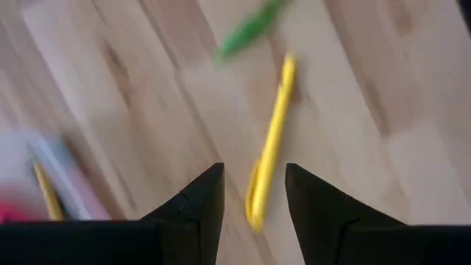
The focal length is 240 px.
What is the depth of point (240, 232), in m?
0.198
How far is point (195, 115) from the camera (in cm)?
19.0
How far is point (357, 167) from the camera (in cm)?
19.1
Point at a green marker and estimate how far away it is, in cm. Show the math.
Location: (255, 25)
Endpoints: (244, 20), (256, 37)
Apparent size = sqrt((256 - 244)^2 + (37 - 20)^2) = 21 px
Actual size ≈ 1.6 cm
Distance = focal length * actual size / apparent size = 240 * 1.6 / 21 = 18.3 cm
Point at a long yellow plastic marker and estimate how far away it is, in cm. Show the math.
Location: (262, 174)
Endpoints: (251, 226), (289, 53)
Apparent size = sqrt((289 - 251)^2 + (226 - 53)^2) = 177 px
Actual size ≈ 14.1 cm
Distance = focal length * actual size / apparent size = 240 * 14.1 / 177 = 19.1 cm
